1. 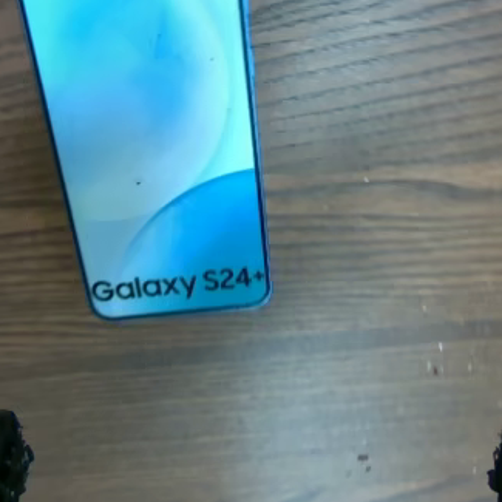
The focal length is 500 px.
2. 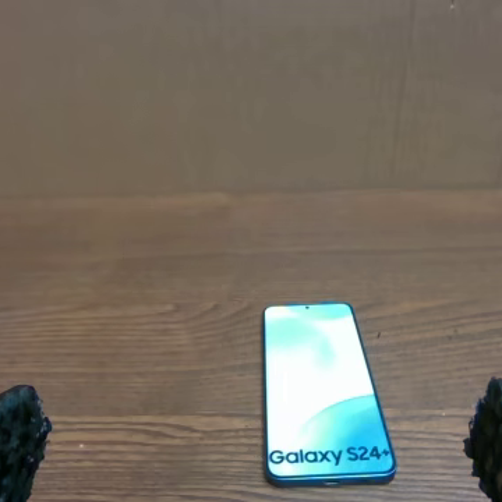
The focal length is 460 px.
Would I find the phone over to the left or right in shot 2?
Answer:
right
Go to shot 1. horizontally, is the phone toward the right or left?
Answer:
left
